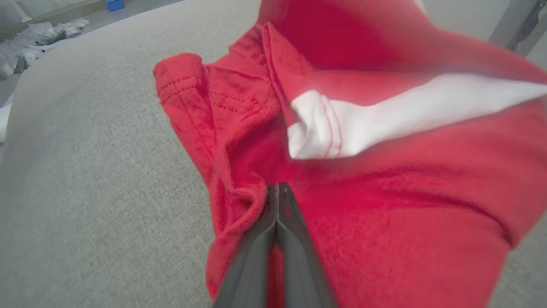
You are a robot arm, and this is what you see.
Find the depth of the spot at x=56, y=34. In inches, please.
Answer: 41.1 inches.
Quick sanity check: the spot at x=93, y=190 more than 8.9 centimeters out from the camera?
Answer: Yes.
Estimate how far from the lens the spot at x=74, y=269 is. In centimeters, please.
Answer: 9.9 centimeters.
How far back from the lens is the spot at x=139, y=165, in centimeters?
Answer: 13.3 centimeters.
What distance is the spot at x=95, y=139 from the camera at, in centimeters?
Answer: 15.6 centimeters.
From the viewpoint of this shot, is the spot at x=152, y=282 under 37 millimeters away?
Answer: No.
